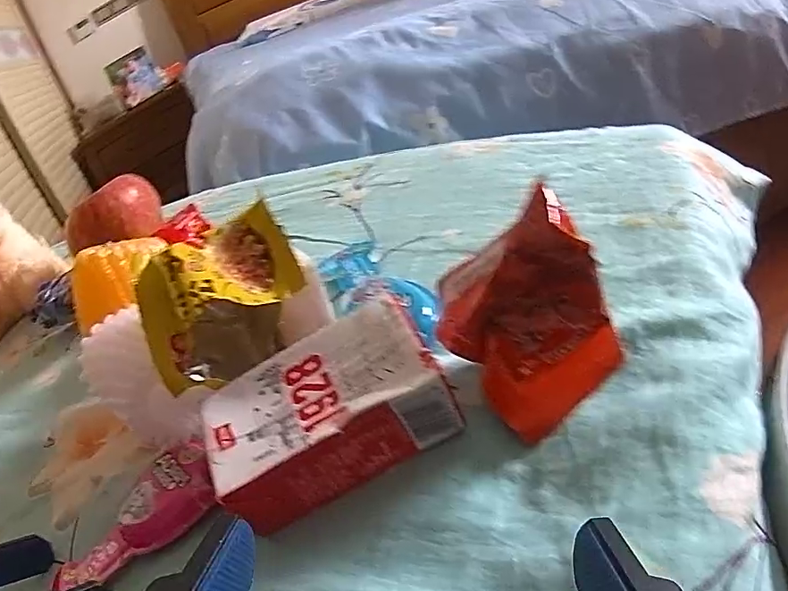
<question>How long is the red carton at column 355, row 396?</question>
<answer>0.081 m</answer>
